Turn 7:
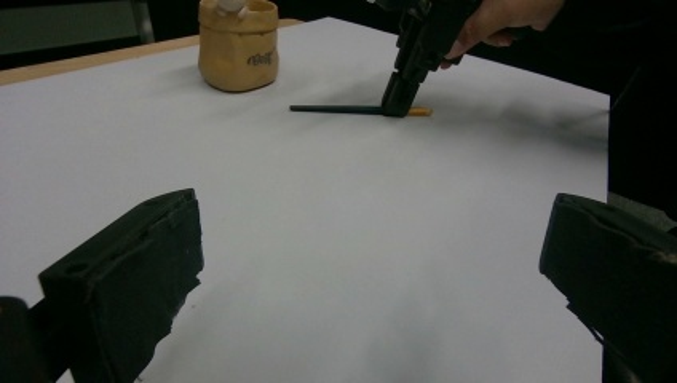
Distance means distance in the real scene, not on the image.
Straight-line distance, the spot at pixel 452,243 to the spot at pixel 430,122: 18 centimetres.
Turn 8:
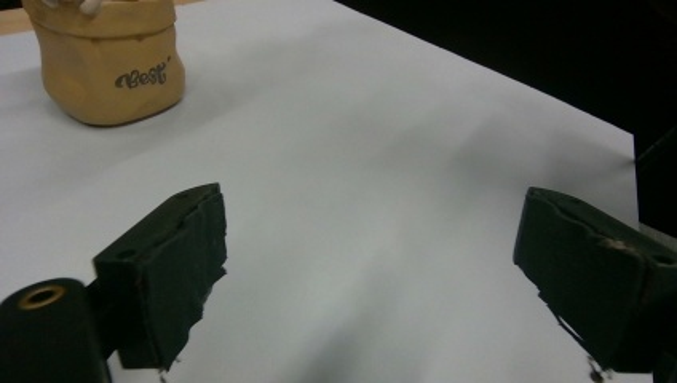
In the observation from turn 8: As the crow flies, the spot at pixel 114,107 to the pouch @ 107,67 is 3 centimetres.
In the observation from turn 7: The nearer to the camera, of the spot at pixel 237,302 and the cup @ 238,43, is the spot at pixel 237,302.
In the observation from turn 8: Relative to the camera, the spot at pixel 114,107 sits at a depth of 22 centimetres.
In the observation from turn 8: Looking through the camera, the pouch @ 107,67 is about 21 centimetres away.
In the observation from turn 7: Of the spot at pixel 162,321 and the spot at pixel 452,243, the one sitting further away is the spot at pixel 452,243.
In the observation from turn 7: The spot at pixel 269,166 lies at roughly 27 centimetres from the camera.
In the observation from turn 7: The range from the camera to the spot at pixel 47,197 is 22 centimetres.
